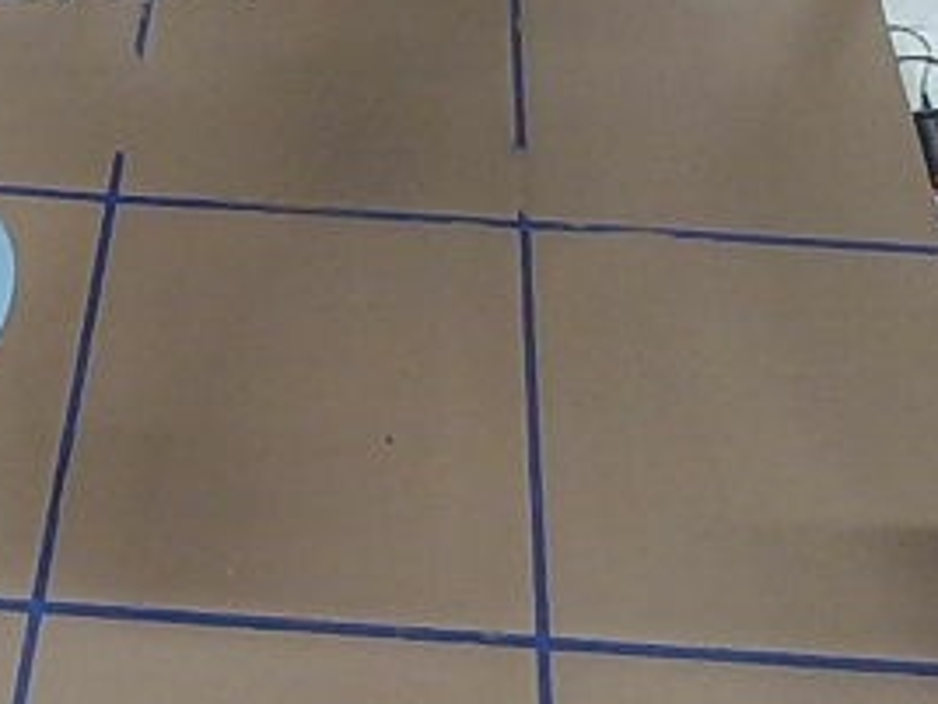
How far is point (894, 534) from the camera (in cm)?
105.8
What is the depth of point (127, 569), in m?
1.041
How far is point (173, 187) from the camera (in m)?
1.262
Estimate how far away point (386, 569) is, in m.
1.043
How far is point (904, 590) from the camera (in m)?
1.031
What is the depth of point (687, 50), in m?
1.367
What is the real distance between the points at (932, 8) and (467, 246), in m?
0.747
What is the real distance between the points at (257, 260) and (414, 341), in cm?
16.8
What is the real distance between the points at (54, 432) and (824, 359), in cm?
68.3
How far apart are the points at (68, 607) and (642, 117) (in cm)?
74.2
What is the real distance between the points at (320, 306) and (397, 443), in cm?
15.2
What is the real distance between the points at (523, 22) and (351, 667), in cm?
72.3
